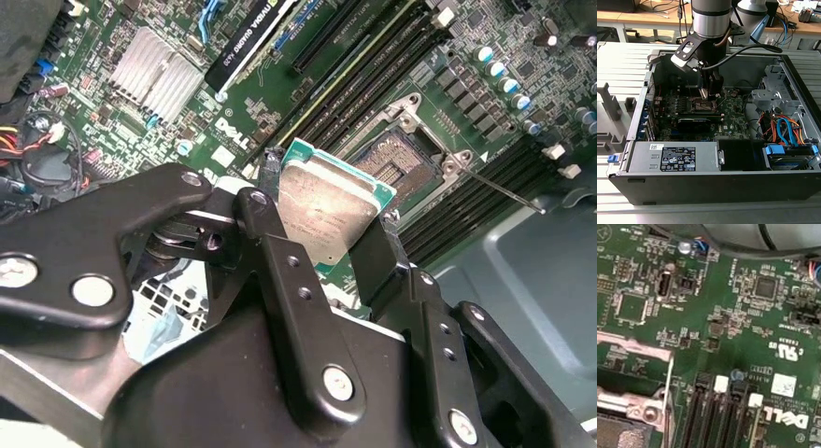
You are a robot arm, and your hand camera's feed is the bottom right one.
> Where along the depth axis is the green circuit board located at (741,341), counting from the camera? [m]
0.270m
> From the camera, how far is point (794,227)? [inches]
11.4in
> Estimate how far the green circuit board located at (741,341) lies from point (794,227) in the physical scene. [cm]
8.1cm
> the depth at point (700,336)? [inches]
10.6in
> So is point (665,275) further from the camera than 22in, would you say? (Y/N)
N
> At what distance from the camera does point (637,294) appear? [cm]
26.8cm
